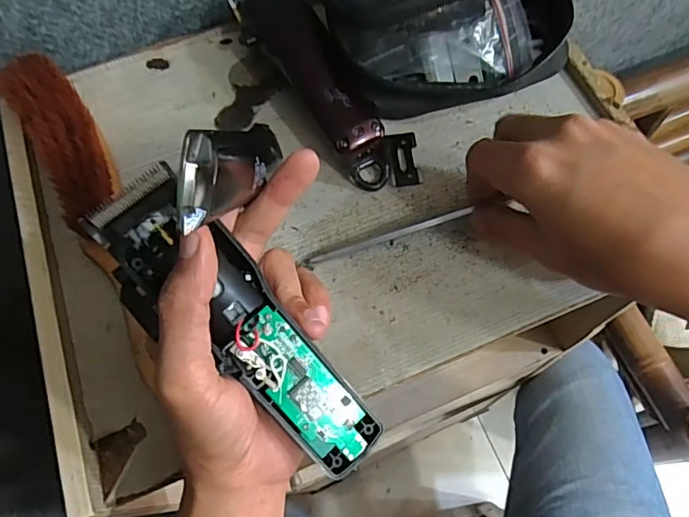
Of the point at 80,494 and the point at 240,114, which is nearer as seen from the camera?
the point at 80,494

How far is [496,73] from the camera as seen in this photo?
35.1cm

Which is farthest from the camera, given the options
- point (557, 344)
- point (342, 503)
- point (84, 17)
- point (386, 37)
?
point (342, 503)

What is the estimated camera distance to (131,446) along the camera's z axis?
310mm

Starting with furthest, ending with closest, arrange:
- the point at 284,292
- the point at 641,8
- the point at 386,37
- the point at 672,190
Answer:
the point at 641,8 > the point at 386,37 > the point at 284,292 > the point at 672,190

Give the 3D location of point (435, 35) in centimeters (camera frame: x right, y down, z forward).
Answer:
(6.2, -15.0, 35.1)

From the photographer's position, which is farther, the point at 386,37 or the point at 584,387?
the point at 584,387

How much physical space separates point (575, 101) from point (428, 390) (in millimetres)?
328

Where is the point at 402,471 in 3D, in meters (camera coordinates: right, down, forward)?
(0.126, 0.446, 1.104)

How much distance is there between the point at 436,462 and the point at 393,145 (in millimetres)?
919

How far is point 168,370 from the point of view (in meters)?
0.219

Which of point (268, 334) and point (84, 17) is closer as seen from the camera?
point (268, 334)

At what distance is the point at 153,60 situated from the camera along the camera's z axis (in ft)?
1.328

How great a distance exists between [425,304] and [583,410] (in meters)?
0.434

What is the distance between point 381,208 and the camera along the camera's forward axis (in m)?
0.347

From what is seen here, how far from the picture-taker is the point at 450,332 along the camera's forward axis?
0.313 metres

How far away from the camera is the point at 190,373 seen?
222 millimetres

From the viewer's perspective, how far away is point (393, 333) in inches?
12.44

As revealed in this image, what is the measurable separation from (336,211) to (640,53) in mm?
624

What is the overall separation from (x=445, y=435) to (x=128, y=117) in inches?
37.86

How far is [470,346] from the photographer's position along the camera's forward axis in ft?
1.013

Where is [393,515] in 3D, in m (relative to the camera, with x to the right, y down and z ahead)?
(0.103, 0.525, 1.079)
